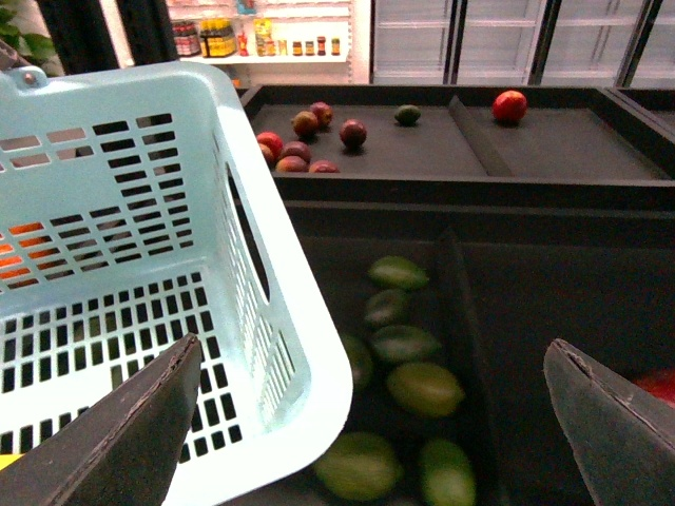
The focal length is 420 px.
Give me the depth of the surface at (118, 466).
7.0 cm

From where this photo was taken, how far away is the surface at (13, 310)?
38.3 cm

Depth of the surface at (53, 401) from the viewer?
34.2 cm

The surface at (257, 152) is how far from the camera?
26.2 cm

